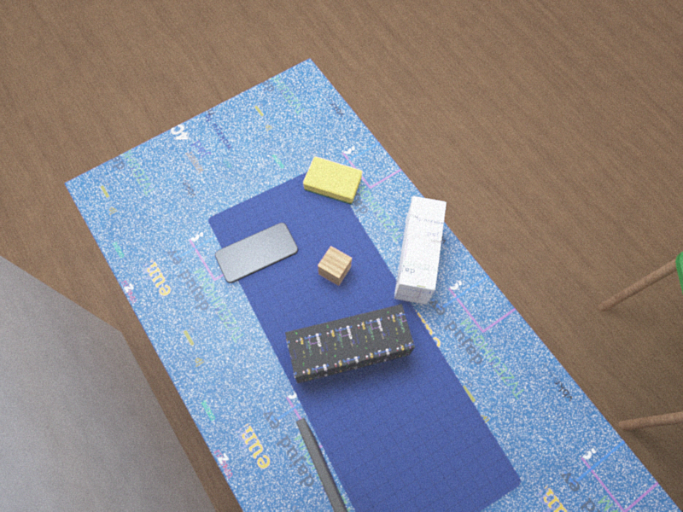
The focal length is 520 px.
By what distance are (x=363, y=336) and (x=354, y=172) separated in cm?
32.7

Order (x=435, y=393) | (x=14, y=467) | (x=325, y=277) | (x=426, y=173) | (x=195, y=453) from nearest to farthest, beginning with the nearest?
1. (x=14, y=467)
2. (x=435, y=393)
3. (x=325, y=277)
4. (x=195, y=453)
5. (x=426, y=173)

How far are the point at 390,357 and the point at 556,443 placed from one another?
29.9 cm

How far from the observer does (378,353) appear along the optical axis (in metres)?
0.83

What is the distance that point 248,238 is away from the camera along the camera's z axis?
3.150ft

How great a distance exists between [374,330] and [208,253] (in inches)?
13.48

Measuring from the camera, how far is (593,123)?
2.05 m

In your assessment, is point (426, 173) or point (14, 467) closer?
point (14, 467)

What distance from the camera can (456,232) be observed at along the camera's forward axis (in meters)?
1.86

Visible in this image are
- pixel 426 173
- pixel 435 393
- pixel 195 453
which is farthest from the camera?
pixel 426 173

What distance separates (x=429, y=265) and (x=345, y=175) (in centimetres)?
25.2

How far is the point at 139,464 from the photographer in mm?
1142

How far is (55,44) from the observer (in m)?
2.15

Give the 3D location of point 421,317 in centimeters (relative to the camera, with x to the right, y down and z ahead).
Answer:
(14.1, 10.8, 92.2)

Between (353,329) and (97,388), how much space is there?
681 millimetres

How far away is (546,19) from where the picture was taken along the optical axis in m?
2.25

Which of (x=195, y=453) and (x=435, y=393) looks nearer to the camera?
(x=435, y=393)

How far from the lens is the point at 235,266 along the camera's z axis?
3.081 feet

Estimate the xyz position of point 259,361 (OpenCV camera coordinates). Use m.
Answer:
(-0.140, 0.179, 0.888)

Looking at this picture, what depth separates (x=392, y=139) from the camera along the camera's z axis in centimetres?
200.5

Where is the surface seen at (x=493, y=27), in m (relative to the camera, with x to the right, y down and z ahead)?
(0.649, -0.973, 2.225)

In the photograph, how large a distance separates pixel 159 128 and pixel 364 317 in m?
1.49

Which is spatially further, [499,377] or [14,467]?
[499,377]
